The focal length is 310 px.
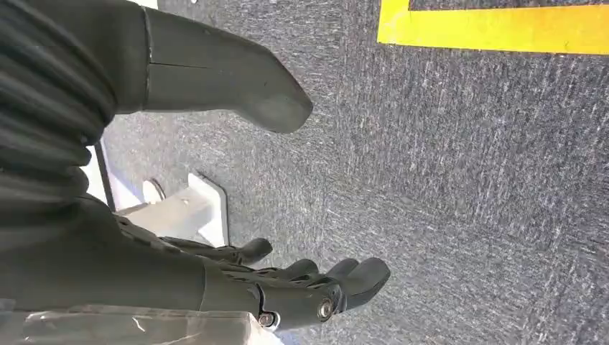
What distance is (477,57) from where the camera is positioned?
52.8 cm

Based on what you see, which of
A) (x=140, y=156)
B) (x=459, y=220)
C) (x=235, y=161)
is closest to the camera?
(x=459, y=220)

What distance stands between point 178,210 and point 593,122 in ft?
4.005

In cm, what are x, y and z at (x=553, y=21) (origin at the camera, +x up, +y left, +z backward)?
(22.3, -36.3, -44.9)

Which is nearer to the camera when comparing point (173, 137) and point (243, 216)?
point (243, 216)

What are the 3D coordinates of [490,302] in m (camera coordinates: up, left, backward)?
(-0.256, -0.372, -0.616)

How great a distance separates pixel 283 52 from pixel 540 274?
74.8 centimetres

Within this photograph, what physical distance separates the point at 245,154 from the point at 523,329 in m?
0.869

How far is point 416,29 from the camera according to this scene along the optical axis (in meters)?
0.586

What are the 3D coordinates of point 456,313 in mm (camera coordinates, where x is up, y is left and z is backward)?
(-302, -331, -674)

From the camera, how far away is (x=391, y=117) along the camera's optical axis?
2.193ft

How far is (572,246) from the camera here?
19.64 inches

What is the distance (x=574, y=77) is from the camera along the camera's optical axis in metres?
0.447

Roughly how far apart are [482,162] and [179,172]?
51.51 inches

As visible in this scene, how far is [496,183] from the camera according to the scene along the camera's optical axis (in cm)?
55.5

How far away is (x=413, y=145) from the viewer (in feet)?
2.134

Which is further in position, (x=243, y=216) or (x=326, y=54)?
(x=243, y=216)

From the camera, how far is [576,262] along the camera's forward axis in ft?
1.641

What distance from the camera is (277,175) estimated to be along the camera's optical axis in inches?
38.56

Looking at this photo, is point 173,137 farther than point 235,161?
Yes

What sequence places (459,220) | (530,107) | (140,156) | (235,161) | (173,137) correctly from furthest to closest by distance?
1. (140,156)
2. (173,137)
3. (235,161)
4. (459,220)
5. (530,107)

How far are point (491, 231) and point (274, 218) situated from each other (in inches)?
25.68

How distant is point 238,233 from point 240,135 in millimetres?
410
